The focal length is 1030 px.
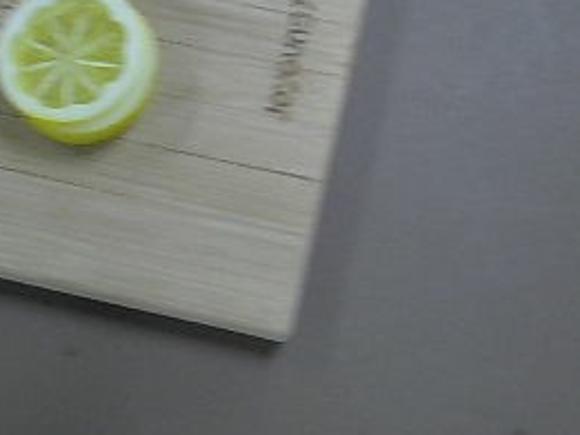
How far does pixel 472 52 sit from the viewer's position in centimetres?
44.6

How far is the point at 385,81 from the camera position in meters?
0.440

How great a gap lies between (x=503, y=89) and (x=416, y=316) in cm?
10.3

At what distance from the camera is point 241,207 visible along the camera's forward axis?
0.408 m

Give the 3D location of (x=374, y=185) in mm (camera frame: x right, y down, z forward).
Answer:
(34, -13, 430)

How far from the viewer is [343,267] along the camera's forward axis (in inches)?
16.63

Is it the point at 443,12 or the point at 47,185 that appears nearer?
the point at 47,185

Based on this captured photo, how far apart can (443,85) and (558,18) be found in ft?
0.189

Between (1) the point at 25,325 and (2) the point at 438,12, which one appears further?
(2) the point at 438,12

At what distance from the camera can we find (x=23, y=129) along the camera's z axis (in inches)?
16.05

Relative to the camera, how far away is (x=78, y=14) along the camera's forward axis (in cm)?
39.9

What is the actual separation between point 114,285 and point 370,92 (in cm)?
13.5

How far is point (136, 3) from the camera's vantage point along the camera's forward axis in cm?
42.3

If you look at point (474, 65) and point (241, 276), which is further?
point (474, 65)

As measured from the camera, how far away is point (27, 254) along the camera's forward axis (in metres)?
0.399

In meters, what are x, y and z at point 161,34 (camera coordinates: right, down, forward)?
(-0.053, -0.076, 0.420)

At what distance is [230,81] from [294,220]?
0.208 ft

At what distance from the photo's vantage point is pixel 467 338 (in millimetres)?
420

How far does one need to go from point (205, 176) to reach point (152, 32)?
65mm

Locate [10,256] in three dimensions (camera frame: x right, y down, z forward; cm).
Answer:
(-11.1, 1.6, 39.8)

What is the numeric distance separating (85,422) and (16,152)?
0.112 metres
